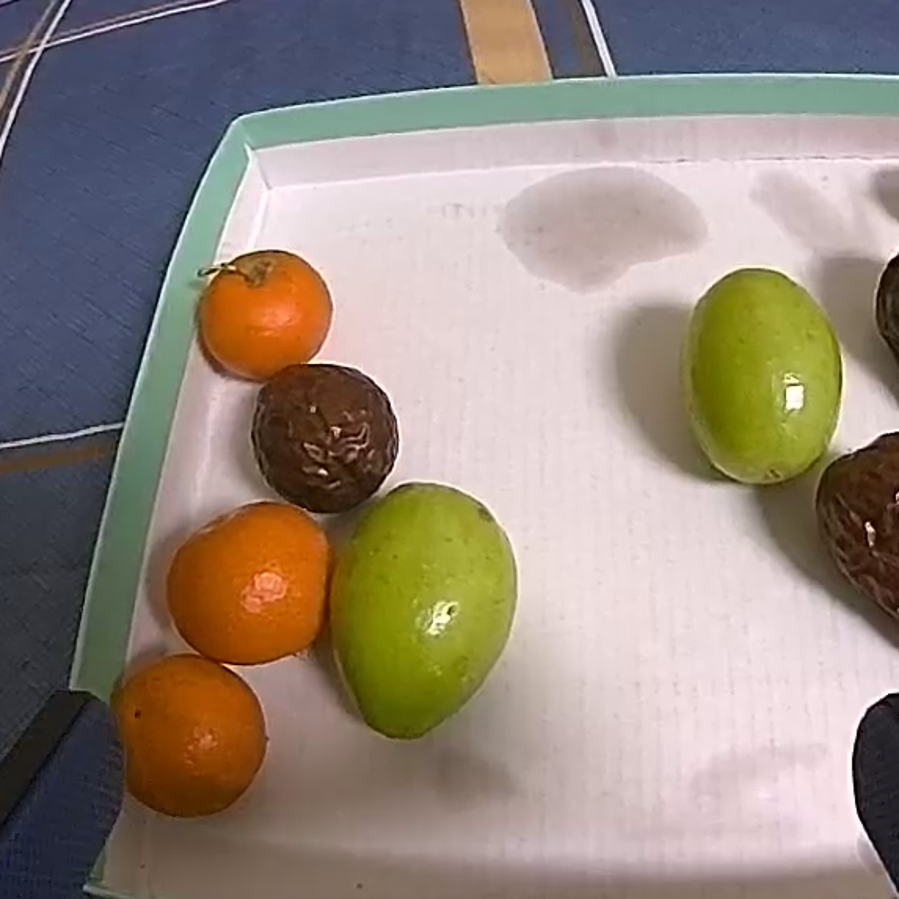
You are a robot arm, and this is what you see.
Determine whether the green fruit near [421, 579] is narrower than 2 cm.
=> No
Measure the straight-line distance from the tray near [647, 771] to the orange near [193, 735]. (in centimeters) Digits only.
=> 9.6
How far from the camera would you say the orange near [193, 735] is in centimeters? Digits only.
=> 18.6
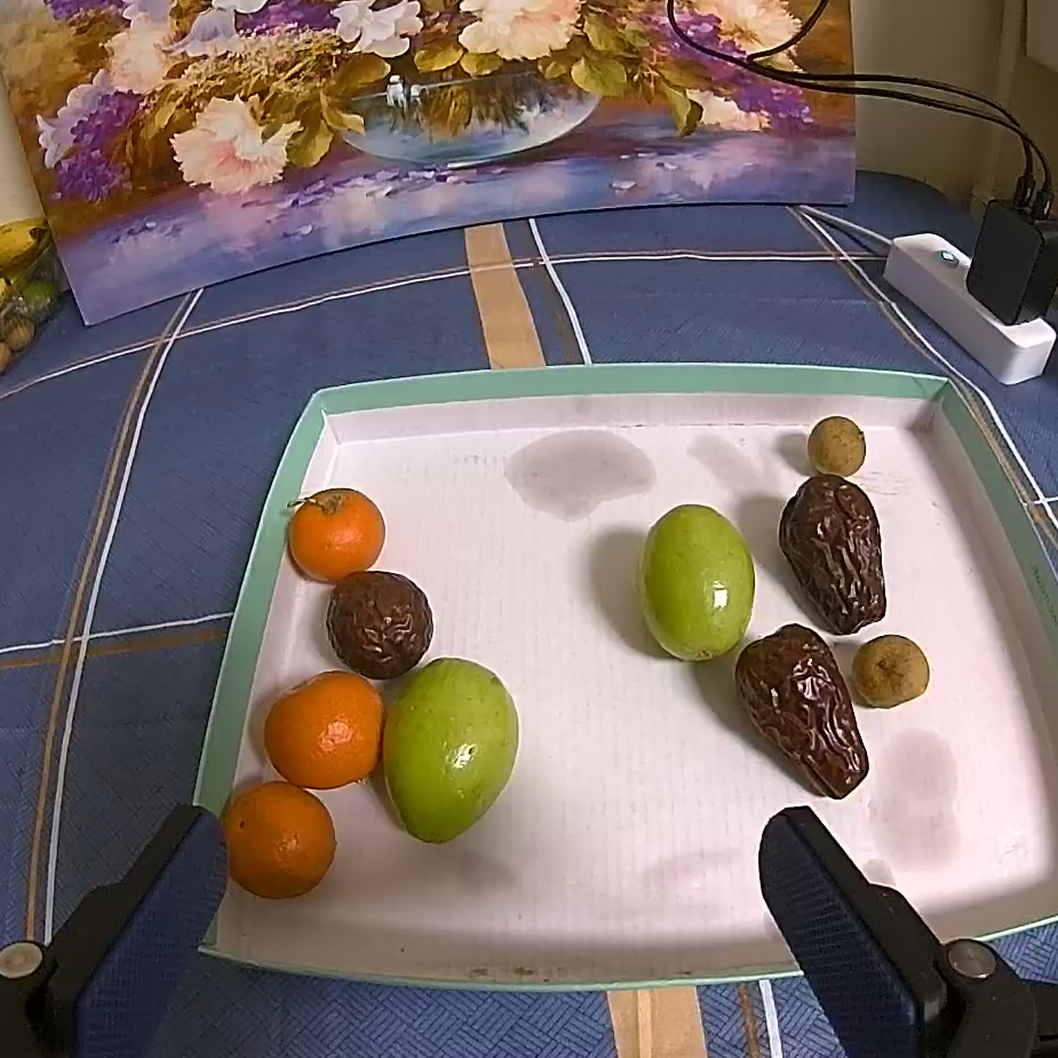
Measure the straight-line distance from the orange near [278, 833] to the tray near [520, 492]. (in centimeters) Digits only.
=> 16.2
How far from the camera would you say the green fruit near [450, 730] is in centimeters? Digits only.
=> 19.3
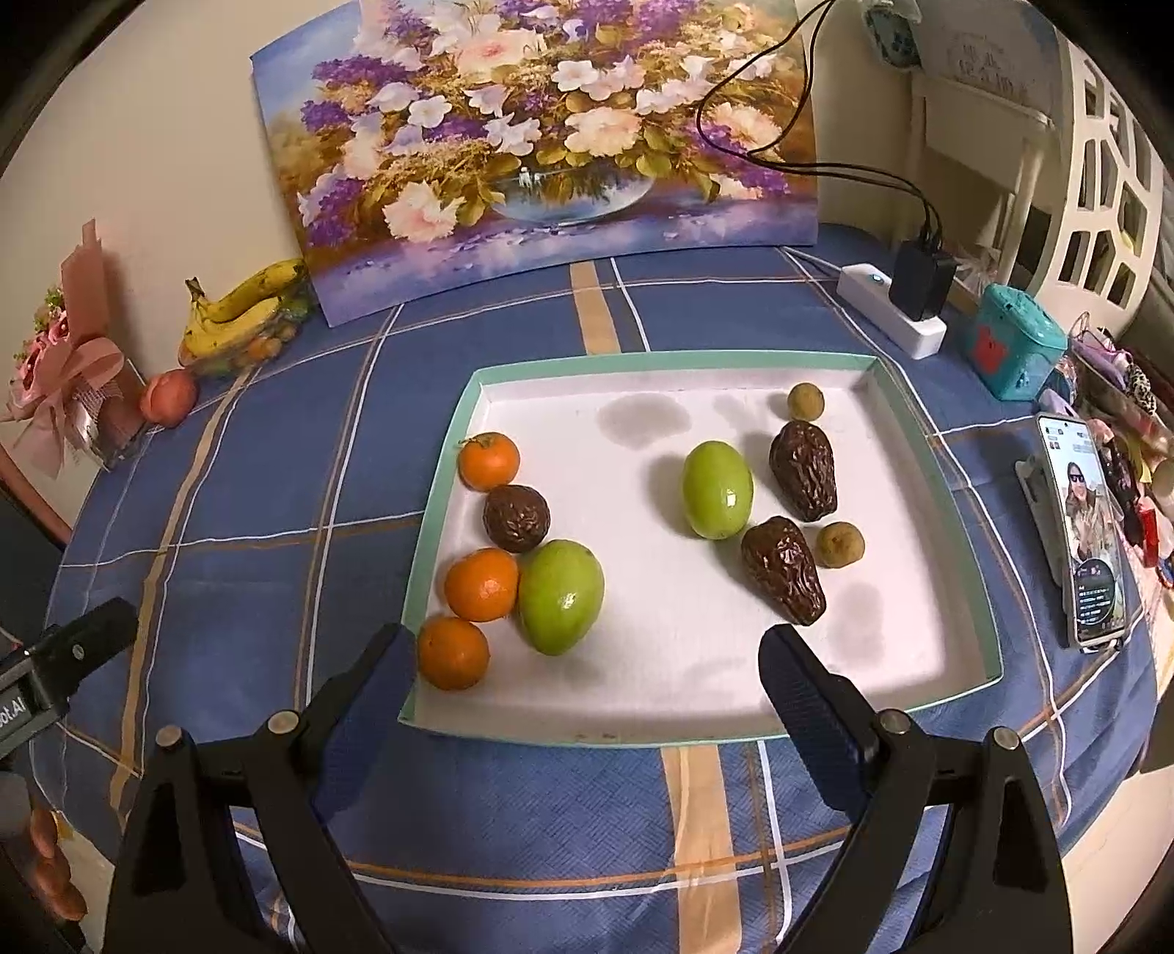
Measure the straight-line distance from the orange near [483, 581] to the white tray near [666, 667]. (in centimeters) Digits only.
=> 9.4
How far from the camera would you say the white tray near [666, 667] is in centimeters? Digits only.
=> 19.9
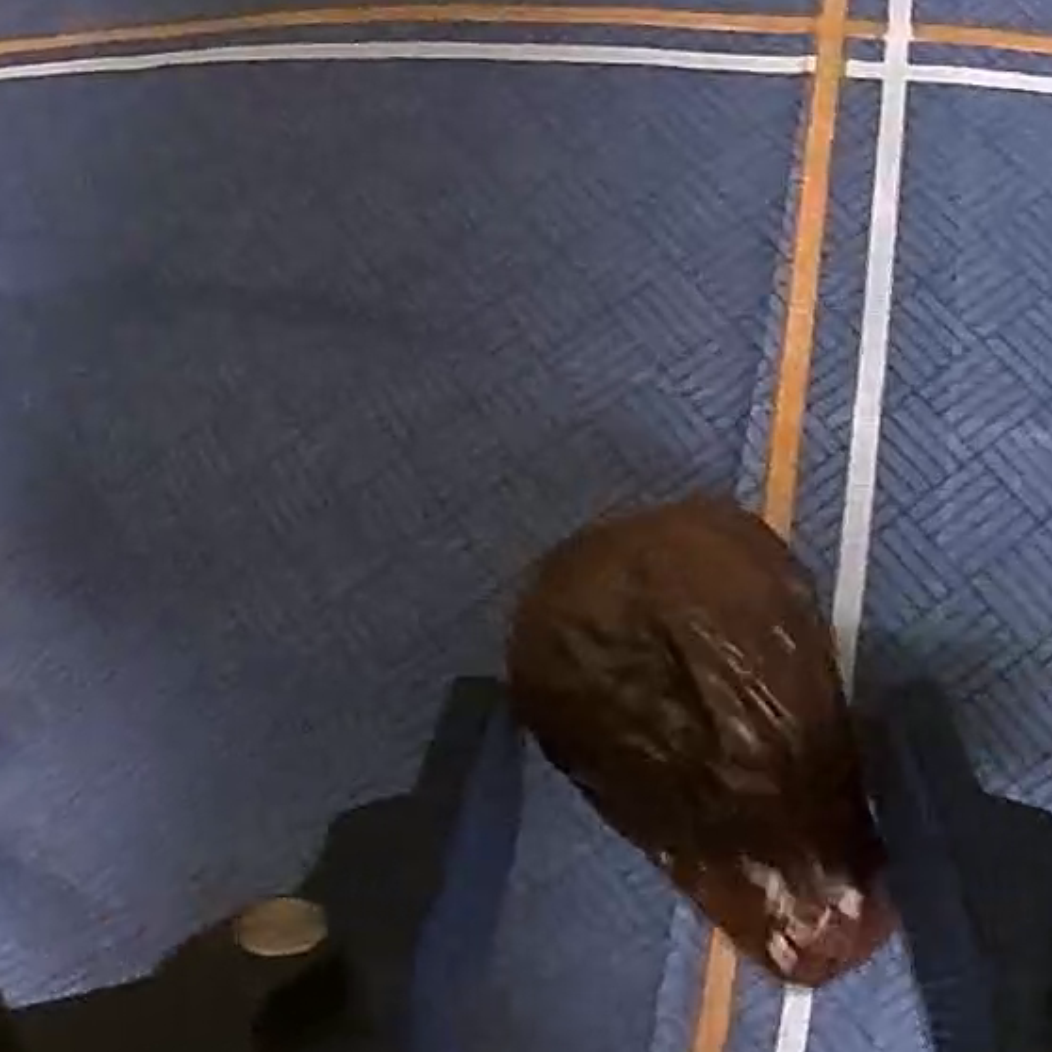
How far from the camera would you say the dark brown avocado-like fruit near [673, 662] is in centimeters? Digits only.
=> 11.0
